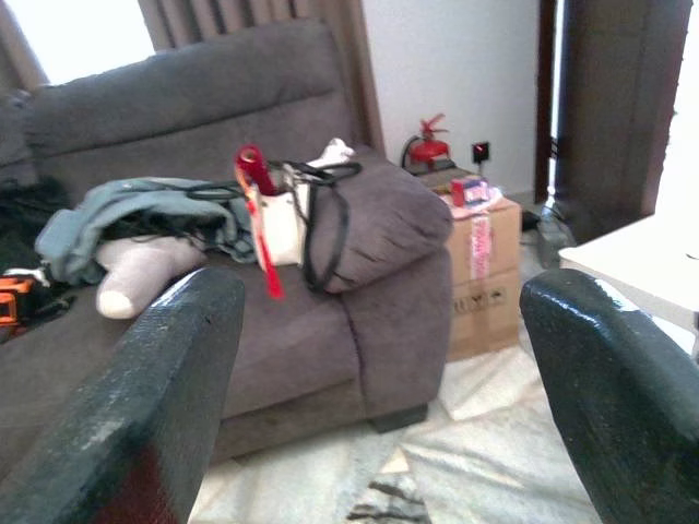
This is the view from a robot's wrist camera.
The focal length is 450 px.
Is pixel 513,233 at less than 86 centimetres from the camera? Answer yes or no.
no
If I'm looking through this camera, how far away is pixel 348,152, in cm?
116.2 centimetres or so.
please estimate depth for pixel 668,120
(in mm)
I'd estimate 965 millimetres.
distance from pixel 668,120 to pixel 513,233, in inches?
Approximately 15.7 inches.
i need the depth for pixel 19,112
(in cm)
Roughly 112.3 centimetres from the viewpoint.
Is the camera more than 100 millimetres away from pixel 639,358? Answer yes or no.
no
